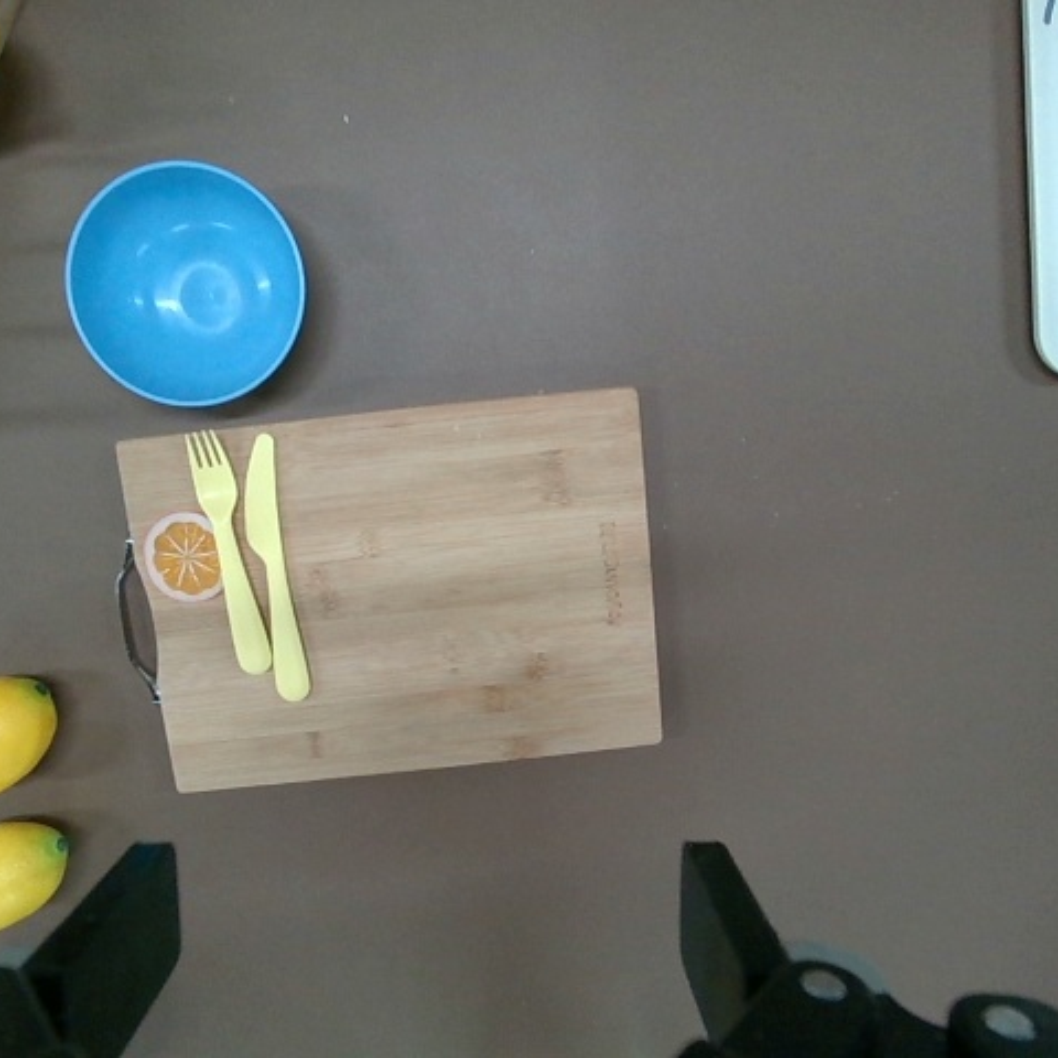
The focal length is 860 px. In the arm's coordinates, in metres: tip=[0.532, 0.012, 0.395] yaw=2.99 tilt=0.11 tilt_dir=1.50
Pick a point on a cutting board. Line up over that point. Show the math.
Cutting board: at (466, 538)
Where the gripper would land: (463, 517)
Offset right in the picture ~ 0.001 m
Offset up in the picture ~ -0.014 m
Picture right, in the arm's axes = (cos(yaw), sin(yaw)) = (cos(2.99), sin(2.99)) = (-0.989, 0.151)
Picture up, in the arm's axes = (-sin(yaw), cos(yaw)) = (-0.151, -0.989)
Move = offset right * picture right + offset up * picture up = 0.001 * (-0.989, 0.151) + (-0.014) * (-0.151, -0.989) = (0.001, 0.014) m
Target = tip + move = (0.532, 0.012) + (0.001, 0.014) = (0.533, 0.026) m
Length of the move = sqrt(0.001**2 + 0.014**2) = 0.014 m
Already lined up (within 0.02 m)? 0.014 < 0.02, so yes
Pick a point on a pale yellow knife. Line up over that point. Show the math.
Pale yellow knife: at (261, 486)
Where the gripper would land: (463, 517)
Offset right in the picture ~ -0.126 m
Offset up in the picture ~ 0.023 m
Picture right, in the arm's axes = (cos(yaw), sin(yaw)) = (cos(2.99), sin(2.99)) = (-0.989, 0.151)
Picture up, in the arm's axes = (-sin(yaw), cos(yaw)) = (-0.151, -0.989)
Move = offset right * picture right + offset up * picture up = -0.126 * (-0.989, 0.151) + 0.023 * (-0.151, -0.989) = (0.121, -0.042) m
Target = tip + move = (0.532, 0.012) + (0.121, -0.042) = (0.653, -0.030) m
Length of the move = sqrt(0.121**2 + (-0.042)**2) = 0.128 m
Already lined up (within 0.02 m)? 0.128 >= 0.02, so no
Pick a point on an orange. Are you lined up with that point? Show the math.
Orange: at (181, 556)
Where the gripper would land: (463, 517)
Offset right in the picture ~ -0.179 m
Offset up in the picture ~ -0.020 m
Picture right, in the arm's axes = (cos(yaw), sin(yaw)) = (cos(2.99), sin(2.99)) = (-0.989, 0.151)
Picture up, in the arm's axes = (-sin(yaw), cos(yaw)) = (-0.151, -0.989)
Move = offset right * picture right + offset up * picture up = -0.179 * (-0.989, 0.151) + (-0.020) * (-0.151, -0.989) = (0.180, -0.007) m
Target = tip + move = (0.532, 0.012) + (0.180, -0.007) = (0.712, 0.005) m
Length of the move = sqrt(0.180**2 + (-0.007)**2) = 0.180 m
Lined up (within 0.02 m)? 0.180 >= 0.02, so no
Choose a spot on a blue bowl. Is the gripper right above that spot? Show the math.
Blue bowl: at (186, 285)
Where the gripper would land: (463, 517)
Offset right in the picture ~ -0.166 m
Offset up in the picture ~ 0.147 m
Picture right, in the arm's axes = (cos(yaw), sin(yaw)) = (cos(2.99), sin(2.99)) = (-0.989, 0.151)
Picture up, in the arm's axes = (-sin(yaw), cos(yaw)) = (-0.151, -0.989)
Move = offset right * picture right + offset up * picture up = -0.166 * (-0.989, 0.151) + 0.147 * (-0.151, -0.989) = (0.142, -0.170) m
Target = tip + move = (0.532, 0.012) + (0.142, -0.170) = (0.674, -0.158) m
Length of the move = sqrt(0.142**2 + (-0.170)**2) = 0.222 m
Lined up (within 0.02 m)? 0.222 >= 0.02, so no
